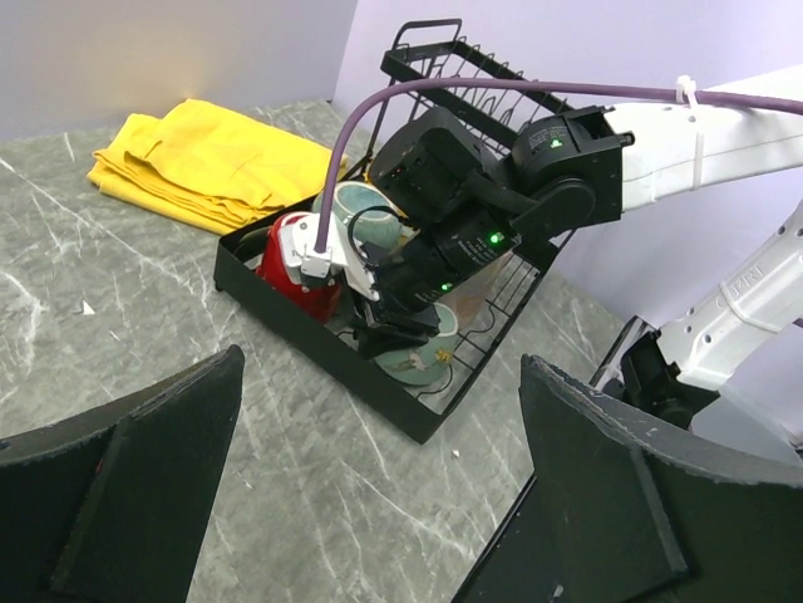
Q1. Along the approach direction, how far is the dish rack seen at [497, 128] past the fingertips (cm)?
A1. 35.9cm.

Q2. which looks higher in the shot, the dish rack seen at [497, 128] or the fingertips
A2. The dish rack seen at [497, 128].

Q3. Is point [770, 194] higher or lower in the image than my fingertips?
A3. Higher.

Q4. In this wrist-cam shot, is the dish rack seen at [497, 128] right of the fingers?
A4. Yes.

